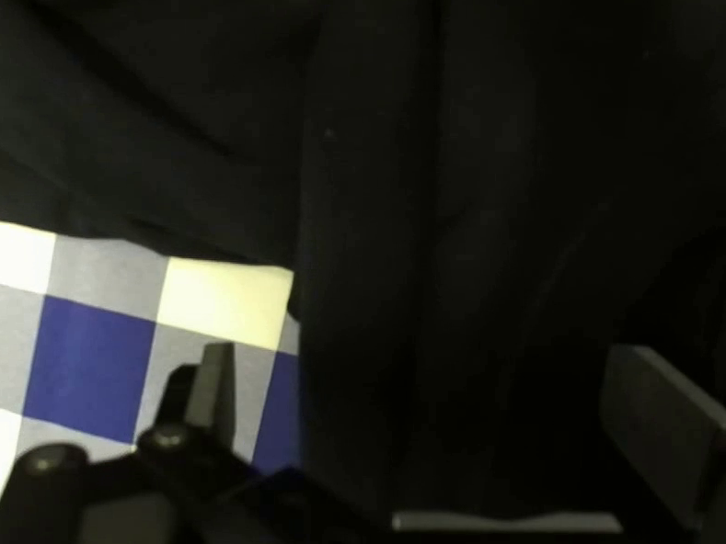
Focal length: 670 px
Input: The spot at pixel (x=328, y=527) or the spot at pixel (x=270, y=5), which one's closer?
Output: The spot at pixel (x=328, y=527).
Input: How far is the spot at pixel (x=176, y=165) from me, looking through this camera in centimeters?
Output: 18.3 cm.
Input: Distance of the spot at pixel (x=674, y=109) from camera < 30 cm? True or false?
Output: True.
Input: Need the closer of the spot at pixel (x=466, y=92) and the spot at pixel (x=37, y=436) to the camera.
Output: The spot at pixel (x=466, y=92).
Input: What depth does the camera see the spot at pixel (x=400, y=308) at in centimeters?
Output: 18.0 cm.
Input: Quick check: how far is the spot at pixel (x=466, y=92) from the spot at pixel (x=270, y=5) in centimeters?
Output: 5.8 cm.
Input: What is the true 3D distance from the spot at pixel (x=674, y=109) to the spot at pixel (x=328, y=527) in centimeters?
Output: 15.3 cm.
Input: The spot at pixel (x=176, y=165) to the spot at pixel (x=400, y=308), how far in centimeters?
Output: 7.3 cm.
